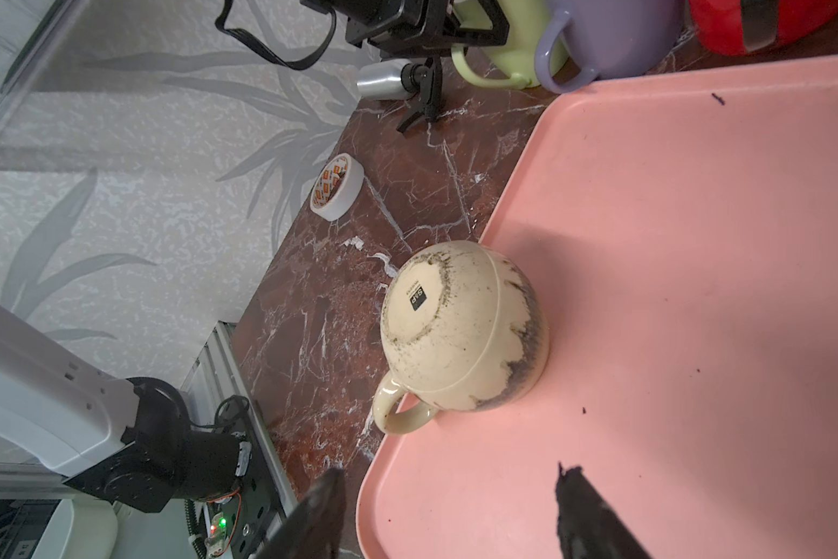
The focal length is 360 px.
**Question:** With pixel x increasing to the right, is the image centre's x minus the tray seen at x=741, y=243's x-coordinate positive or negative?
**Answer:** Negative

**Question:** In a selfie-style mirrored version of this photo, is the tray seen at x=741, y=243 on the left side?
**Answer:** Yes

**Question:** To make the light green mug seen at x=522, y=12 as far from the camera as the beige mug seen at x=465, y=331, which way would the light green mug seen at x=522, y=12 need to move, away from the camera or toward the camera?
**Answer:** Toward the camera

